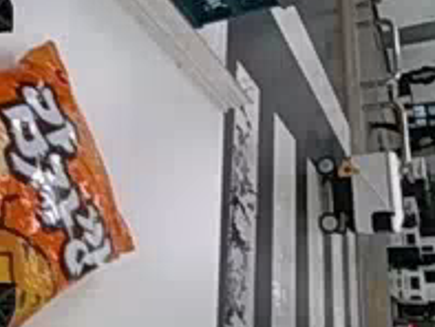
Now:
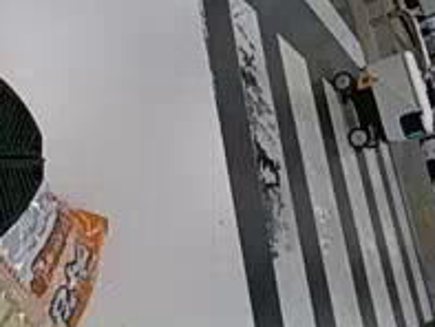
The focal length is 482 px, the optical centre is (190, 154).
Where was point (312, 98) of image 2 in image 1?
[294, 180]
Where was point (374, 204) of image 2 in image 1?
[330, 289]
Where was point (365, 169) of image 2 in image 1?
[329, 254]
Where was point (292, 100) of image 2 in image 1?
[275, 181]
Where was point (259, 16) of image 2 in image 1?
[261, 95]
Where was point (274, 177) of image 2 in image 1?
[242, 259]
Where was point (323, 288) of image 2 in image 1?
out of view
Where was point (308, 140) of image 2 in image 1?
[281, 221]
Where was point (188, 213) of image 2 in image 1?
out of view
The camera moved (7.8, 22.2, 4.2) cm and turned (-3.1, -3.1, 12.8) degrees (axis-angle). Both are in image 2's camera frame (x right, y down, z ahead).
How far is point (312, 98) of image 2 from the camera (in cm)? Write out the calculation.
Match in image 1: (294, 180)
Lens distortion: small
With the camera's turn undone = (294, 180) rotated by (3.1, 3.1, -12.8) degrees = (322, 127)
Parallax in y = 127 - 98 = 29 px
Pixels from centre = 127 - 154 = -27 px
Depth = (focal length · move down - pixels from centre · move ahead) / parallax = (482 · 22.2 - (-27) · 4.2) / 29 = (10700.4 - (-113.4)) / 29 = 10813.8 / 29 = 372.9 cm
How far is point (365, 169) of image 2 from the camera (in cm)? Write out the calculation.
Match in image 1: (329, 254)
Lens distortion: small
With the camera's turn undone = (329, 254) rotated by (3.1, 3.1, -12.8) degrees = (372, 192)
Parallax in y = 192 - 169 = 23 px
Pixels from centre = 192 - 154 = 38 px
Depth = (focal length · move down - pixels from centre · move ahead) / parallax = (482 · 22.2 - 38 · 4.2) / 23 = (10700.4 - 159.6) / 23 = 10540.8 / 23 = 458.3 cm
